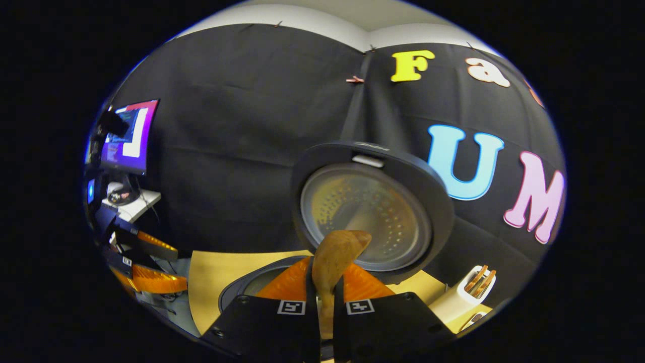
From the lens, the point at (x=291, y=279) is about 95 millimetres away.
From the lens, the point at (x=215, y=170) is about 638 millimetres away.
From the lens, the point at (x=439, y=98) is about 492 millimetres away.
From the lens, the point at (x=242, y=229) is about 785 millimetres away.
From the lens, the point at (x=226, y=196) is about 699 millimetres away.
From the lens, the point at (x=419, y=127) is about 600 millimetres away.
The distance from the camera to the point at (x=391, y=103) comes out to 697 millimetres.
